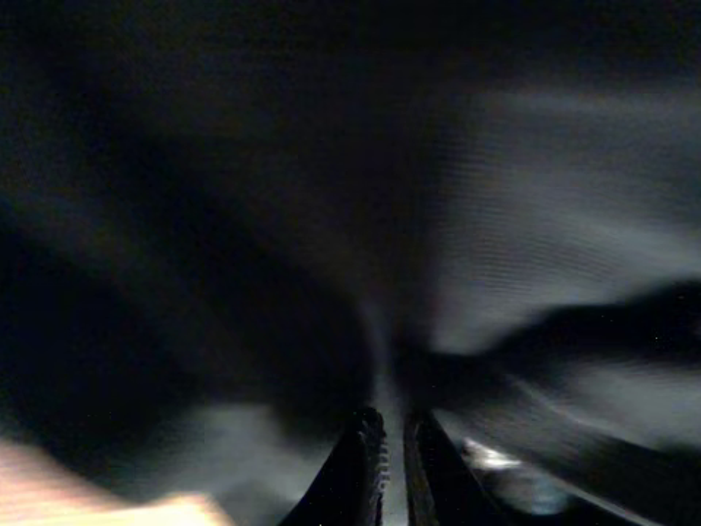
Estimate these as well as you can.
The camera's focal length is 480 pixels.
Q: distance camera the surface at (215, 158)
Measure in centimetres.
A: 8.1 cm.
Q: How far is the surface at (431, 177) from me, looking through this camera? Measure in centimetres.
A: 8.3 cm.
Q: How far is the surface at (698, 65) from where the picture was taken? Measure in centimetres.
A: 6.8 cm.
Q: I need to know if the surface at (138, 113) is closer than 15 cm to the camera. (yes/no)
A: Yes.
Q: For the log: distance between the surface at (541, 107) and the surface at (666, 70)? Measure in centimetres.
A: 2.0 cm.
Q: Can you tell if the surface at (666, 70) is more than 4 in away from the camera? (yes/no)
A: No.
